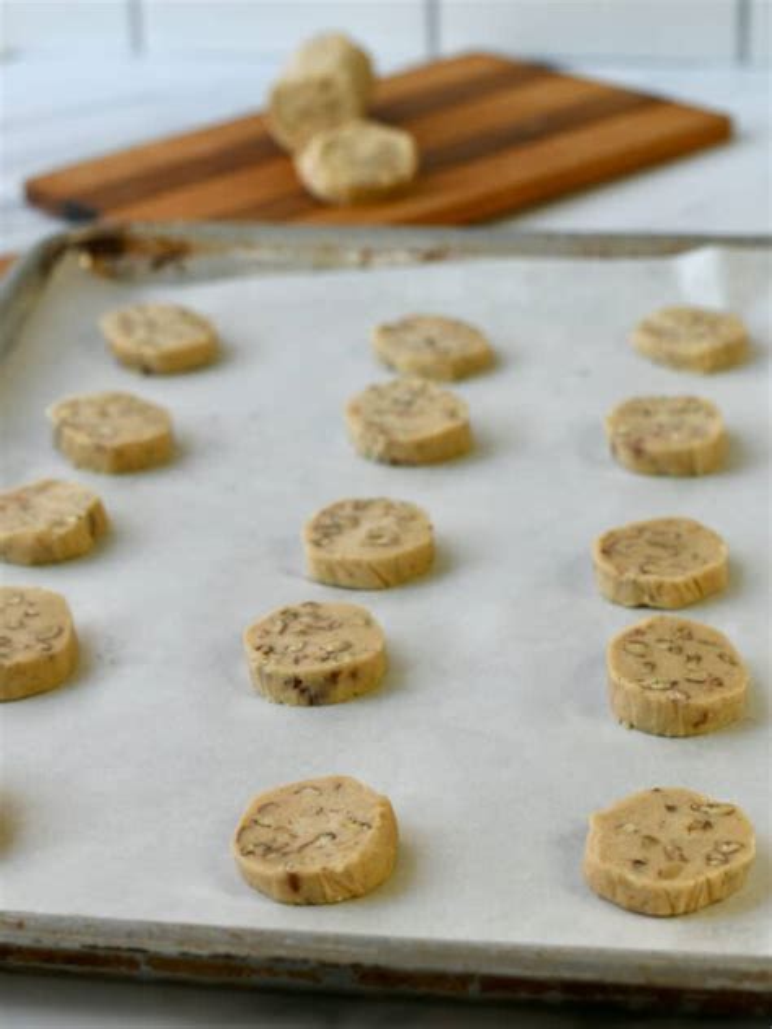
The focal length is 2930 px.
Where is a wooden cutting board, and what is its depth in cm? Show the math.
Pixel: (451, 127)
Edges: (31, 196), (725, 118)
Size in the image = √((725 − 31)² + (196 − 118)²) = 698 px
Physical size ≈ 29.8 cm
Distance = focal length × physical size ÷ size in the image = 2930 × 29.8 ÷ 698 = 125.1 cm
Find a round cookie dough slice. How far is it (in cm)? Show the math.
Pixel: (668, 852)
Edges: (585, 857), (754, 845)
Size in the image = √((754 − 585)² + (857 − 845)²) = 169 px
Physical size ≈ 4.6 cm
Distance = focal length × physical size ÷ size in the image = 2930 × 4.6 ÷ 169 = 79.8 cm
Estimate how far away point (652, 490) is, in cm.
97.7
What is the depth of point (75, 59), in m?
1.492
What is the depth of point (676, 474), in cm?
98.4
